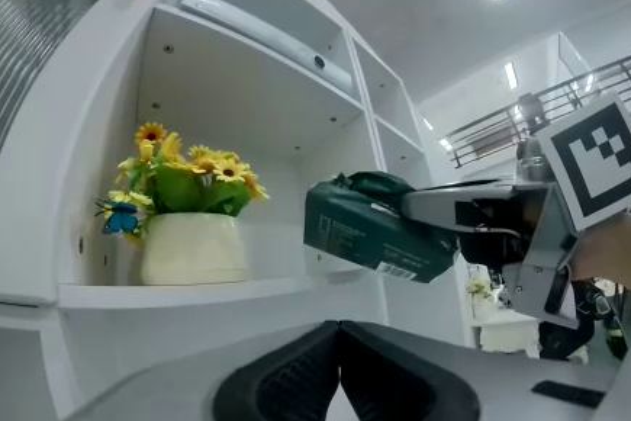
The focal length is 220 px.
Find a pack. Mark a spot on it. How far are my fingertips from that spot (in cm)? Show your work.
Where the fingertips would meet: pixel (352, 316), depth ≈ 11.0 cm
Pack: pixel (372, 227), depth ≈ 20.0 cm
Ahead = object depth − fingertip depth = 20.0 − 11.0 = 9.0 cm
Right of the fingertips ≈ 2.4 cm
Down from the fingertips ≈ -4.3 cm
Distance = √(ahead² + right² + down²) = √(9.0² + 2.4² + (-4.3)²) = 10.3 cm
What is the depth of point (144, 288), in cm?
12.1
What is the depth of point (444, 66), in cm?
358.8
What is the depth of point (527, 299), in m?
0.13
